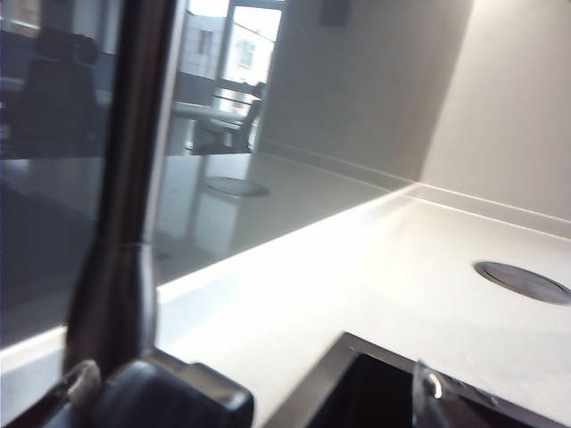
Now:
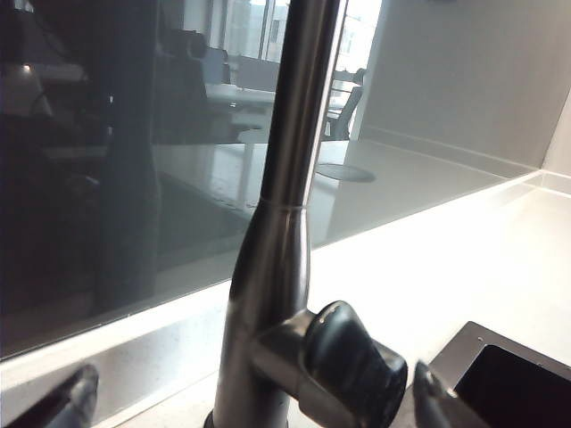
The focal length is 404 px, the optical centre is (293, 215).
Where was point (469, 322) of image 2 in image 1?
[343, 332]
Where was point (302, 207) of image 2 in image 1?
[144, 243]
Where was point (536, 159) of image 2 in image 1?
[414, 173]
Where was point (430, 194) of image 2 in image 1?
[315, 209]
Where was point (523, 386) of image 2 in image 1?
[388, 391]
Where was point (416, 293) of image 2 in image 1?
[298, 307]
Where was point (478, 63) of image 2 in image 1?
[356, 87]
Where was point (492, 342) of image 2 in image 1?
[362, 351]
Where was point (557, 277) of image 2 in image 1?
[425, 283]
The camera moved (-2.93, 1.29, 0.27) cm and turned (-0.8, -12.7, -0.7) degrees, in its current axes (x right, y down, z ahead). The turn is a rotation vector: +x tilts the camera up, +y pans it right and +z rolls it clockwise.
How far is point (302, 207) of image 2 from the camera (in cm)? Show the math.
Match in image 1: (144, 243)
Lens distortion: small
With the camera's turn undone = (144, 243) rotated by (0.8, 12.7, 0.7) degrees = (239, 235)
Shift in x = 239 - 302 = -63 px
Pixels from centre = 239 - 293 = -54 px
Depth = (focal length · move right - pixels from centre · move ahead) / shift = (404 · (-2.93) - (-54) · 0.27) / (-63) = (-1183.72 - (-14.58)) / (-63) = -1169.14 / (-63) = 18.6 cm
